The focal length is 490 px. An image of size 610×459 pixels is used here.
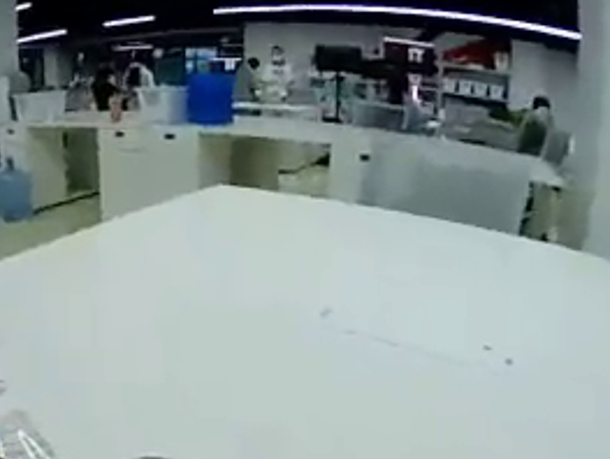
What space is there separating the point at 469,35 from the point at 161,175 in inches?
169.87

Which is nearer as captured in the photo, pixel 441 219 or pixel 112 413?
pixel 112 413

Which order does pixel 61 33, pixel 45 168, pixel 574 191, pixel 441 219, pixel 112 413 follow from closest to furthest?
pixel 112 413
pixel 441 219
pixel 574 191
pixel 45 168
pixel 61 33

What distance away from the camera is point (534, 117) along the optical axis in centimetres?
360.6

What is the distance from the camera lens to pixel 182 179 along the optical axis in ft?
9.148

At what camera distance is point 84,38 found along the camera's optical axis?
5.097 meters

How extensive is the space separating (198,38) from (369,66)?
2088 millimetres

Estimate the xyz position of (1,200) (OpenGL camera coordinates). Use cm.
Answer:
(-223.8, 26.3, -313.8)

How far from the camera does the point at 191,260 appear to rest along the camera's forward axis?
69.9 centimetres

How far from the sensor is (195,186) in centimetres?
276.6

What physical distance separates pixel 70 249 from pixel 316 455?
55.3 centimetres

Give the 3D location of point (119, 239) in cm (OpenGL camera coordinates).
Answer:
(-30.5, -1.5, -76.6)

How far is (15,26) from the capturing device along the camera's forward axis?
4.099m

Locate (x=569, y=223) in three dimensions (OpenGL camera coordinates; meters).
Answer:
(1.549, 0.071, -2.524)

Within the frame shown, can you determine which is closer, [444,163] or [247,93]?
[444,163]

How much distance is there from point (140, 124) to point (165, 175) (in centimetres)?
39.1

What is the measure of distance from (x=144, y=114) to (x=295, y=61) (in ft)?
10.257

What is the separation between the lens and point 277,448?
34.0cm

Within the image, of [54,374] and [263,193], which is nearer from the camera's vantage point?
[54,374]

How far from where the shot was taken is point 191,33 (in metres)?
5.479

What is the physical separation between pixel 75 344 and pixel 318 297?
0.302m

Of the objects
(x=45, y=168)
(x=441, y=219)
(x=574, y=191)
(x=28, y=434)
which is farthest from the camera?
(x=45, y=168)

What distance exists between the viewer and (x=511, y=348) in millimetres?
527
